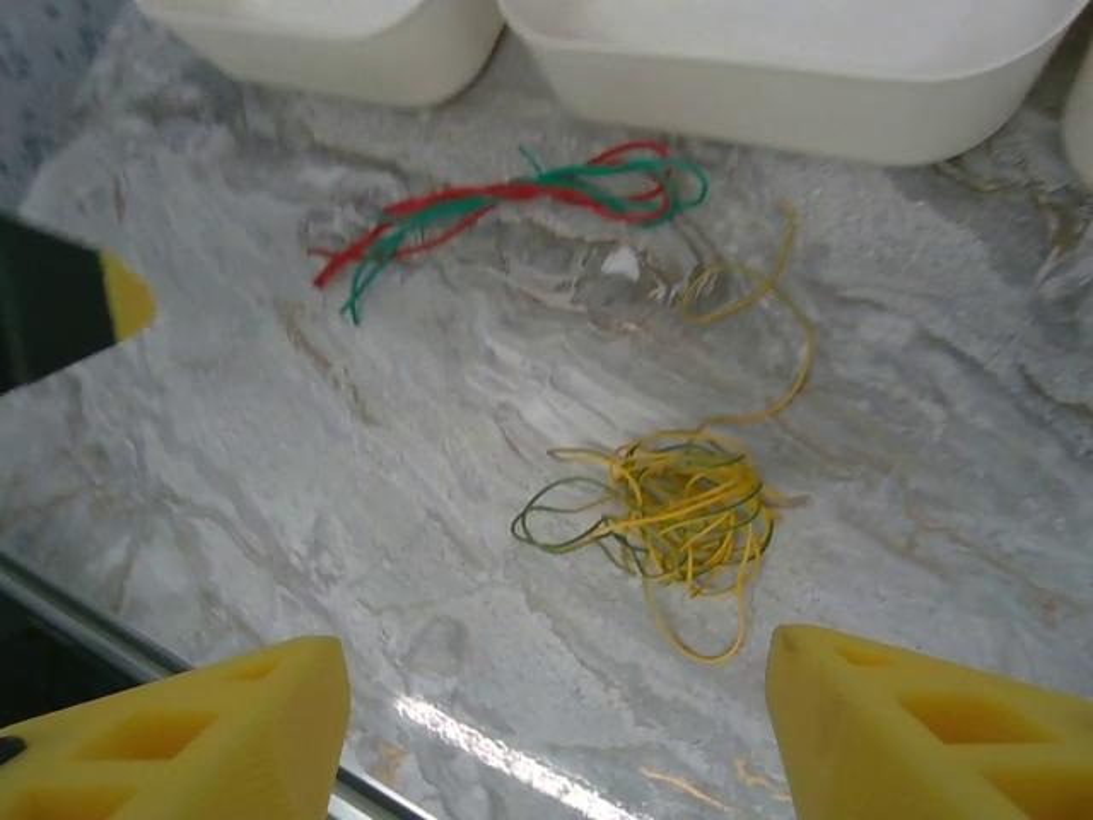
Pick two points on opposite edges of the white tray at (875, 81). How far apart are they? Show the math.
Real size ≈ 21.1 cm
Edges: (550, 82), (1030, 82)
Size in pixels = 1030 - 550 = 480 px
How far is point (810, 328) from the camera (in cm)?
31.5
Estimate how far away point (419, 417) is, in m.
0.37
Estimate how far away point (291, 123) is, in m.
0.47
